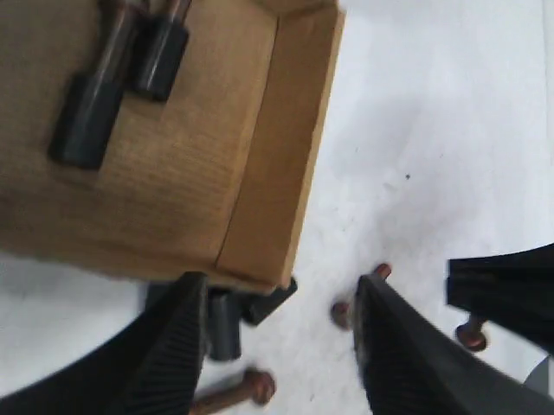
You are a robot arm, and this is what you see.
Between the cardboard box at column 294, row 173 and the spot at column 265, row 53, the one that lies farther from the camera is the spot at column 265, row 53.
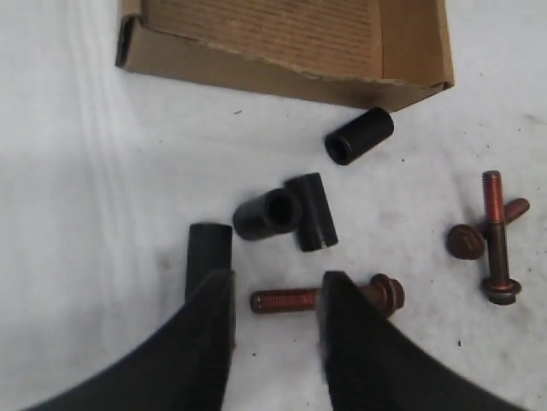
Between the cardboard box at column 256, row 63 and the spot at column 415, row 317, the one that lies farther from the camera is the spot at column 415, row 317.
